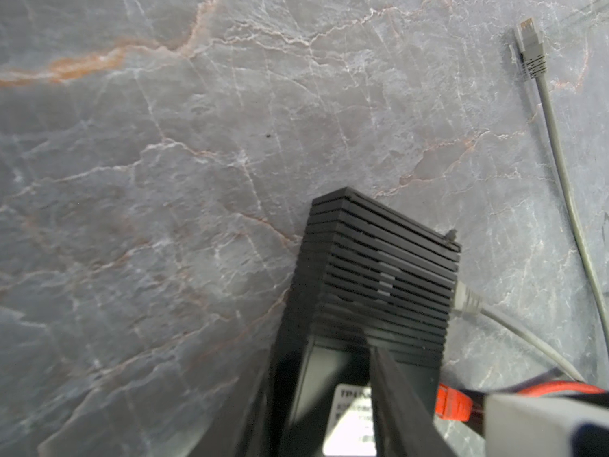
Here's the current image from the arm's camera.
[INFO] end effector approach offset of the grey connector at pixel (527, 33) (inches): 7
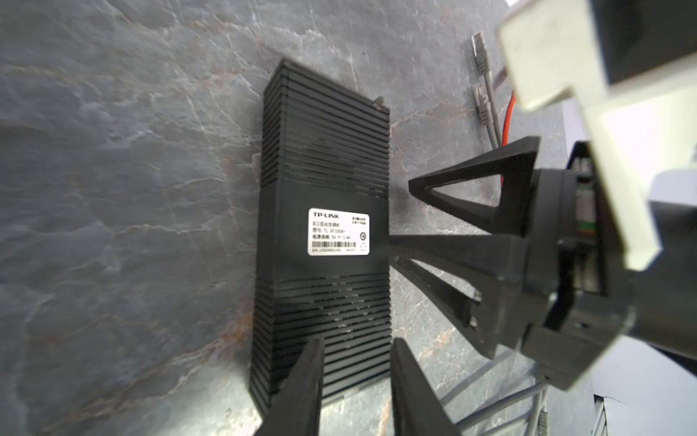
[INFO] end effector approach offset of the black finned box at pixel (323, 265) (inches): 1
